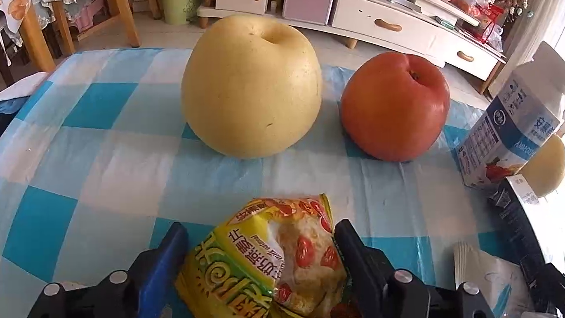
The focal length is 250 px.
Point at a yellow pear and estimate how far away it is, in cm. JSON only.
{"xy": [253, 86], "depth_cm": 10.7}
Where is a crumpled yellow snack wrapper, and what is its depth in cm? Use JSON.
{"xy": [269, 271], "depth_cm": 8.5}
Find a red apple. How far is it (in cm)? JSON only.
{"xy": [395, 106], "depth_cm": 12.7}
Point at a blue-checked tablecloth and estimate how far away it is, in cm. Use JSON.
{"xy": [71, 148], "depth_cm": 14.7}
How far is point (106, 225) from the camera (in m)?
0.120
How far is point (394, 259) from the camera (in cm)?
12.3
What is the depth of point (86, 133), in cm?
15.6
